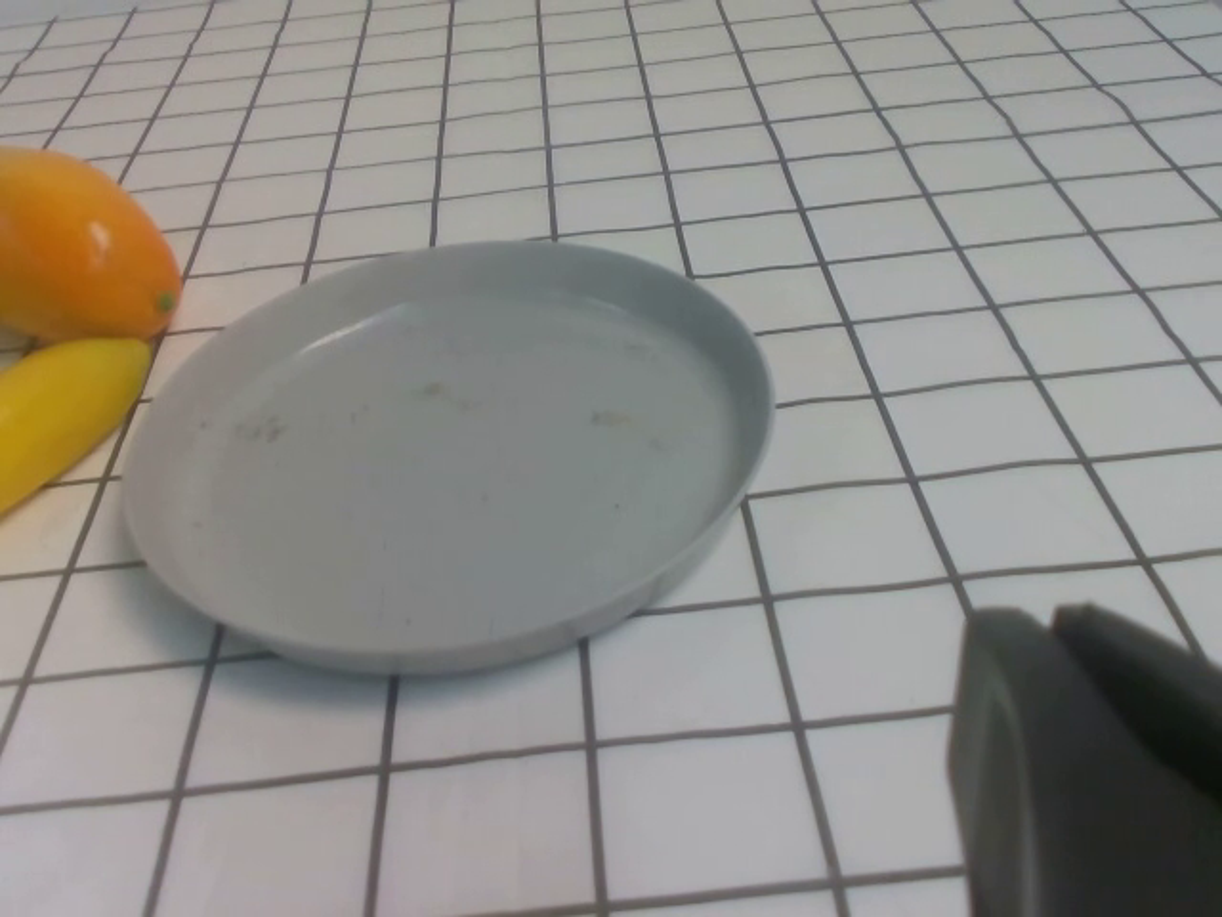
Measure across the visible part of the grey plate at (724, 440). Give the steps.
True size ≈ 19.0 cm
Edges: (122, 517), (773, 404)
Size in pixels = sqrt((773 - 122)^2 + (517 - 404)^2) = 661 px
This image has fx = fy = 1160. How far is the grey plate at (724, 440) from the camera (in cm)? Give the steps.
Distance from the camera = focal length * true size / size in pixels = 1160 * 19.0 / 661 = 33.3 cm
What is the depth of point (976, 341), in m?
0.381
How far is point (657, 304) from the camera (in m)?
0.392
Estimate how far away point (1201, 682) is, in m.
0.097
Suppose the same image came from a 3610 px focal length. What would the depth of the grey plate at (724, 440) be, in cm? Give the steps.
Distance from the camera = focal length * true size / size in pixels = 3610 * 19.0 / 661 = 103.8 cm
